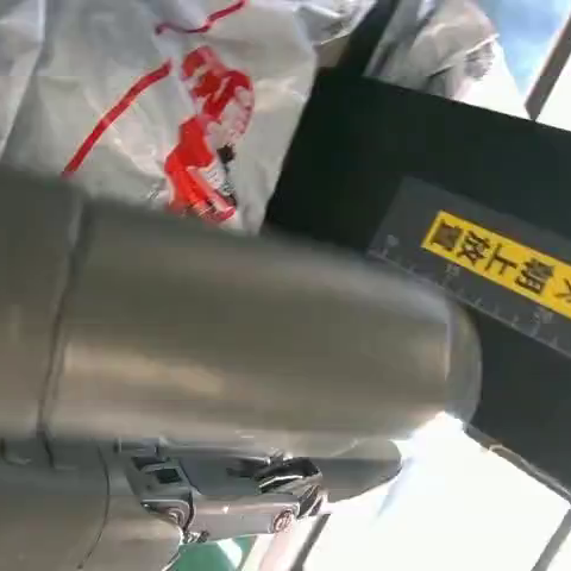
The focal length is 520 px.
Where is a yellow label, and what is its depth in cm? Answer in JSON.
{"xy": [515, 267], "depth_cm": 24.5}
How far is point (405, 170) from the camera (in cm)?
29.4
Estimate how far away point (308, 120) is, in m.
0.35
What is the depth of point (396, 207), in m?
0.29
